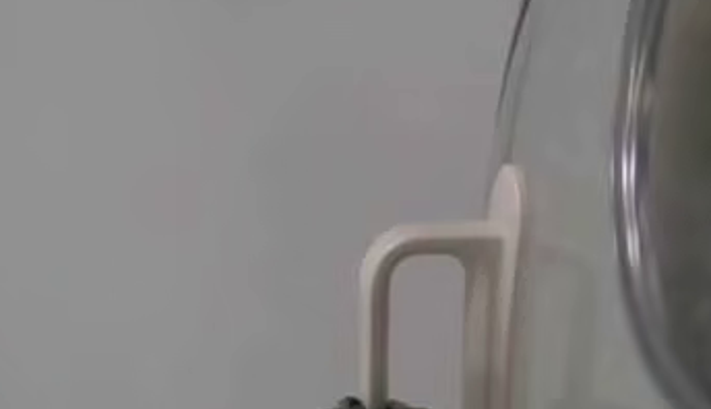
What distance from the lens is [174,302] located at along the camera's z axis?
1.811ft

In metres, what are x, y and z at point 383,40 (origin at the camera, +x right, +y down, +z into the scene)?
(0.020, -0.123, 0.524)

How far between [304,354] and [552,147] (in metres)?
0.256

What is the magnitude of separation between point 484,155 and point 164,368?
31.4 centimetres

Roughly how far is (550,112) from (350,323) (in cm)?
22.7

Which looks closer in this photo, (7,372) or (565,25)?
(565,25)

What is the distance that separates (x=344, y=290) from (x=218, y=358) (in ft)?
0.396

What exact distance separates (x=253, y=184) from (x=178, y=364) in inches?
6.46

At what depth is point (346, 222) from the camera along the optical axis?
1.772 ft

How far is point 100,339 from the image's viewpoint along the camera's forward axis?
557mm

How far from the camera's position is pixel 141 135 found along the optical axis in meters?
0.540

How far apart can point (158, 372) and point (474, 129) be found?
32.6cm

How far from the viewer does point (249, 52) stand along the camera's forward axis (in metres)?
0.529

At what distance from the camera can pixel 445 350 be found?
54.9 cm

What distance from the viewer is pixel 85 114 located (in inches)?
21.23

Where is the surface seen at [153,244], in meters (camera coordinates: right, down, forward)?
(-0.164, 0.033, 0.548)

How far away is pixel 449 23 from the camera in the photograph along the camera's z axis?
1.709ft

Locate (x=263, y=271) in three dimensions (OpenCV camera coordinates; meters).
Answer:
(-0.075, 0.055, 0.547)

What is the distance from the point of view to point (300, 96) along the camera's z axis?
1.741 feet
